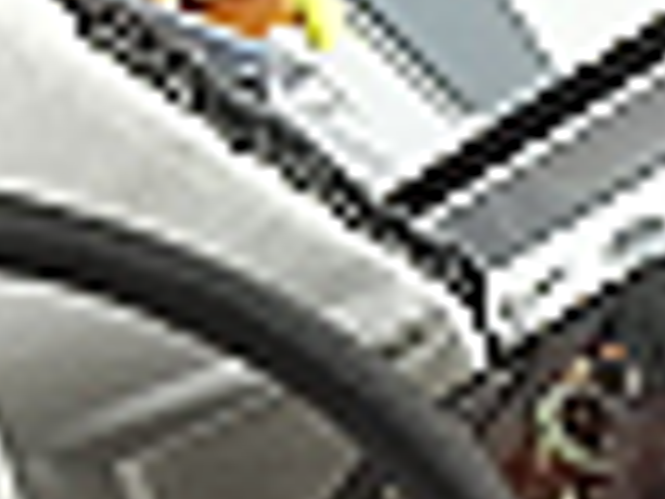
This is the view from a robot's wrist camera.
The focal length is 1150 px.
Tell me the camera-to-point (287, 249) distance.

0.299 meters, roughly.

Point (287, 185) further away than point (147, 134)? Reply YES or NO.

YES

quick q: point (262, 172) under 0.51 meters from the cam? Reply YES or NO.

YES

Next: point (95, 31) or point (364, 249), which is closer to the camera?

Point (95, 31), I think.

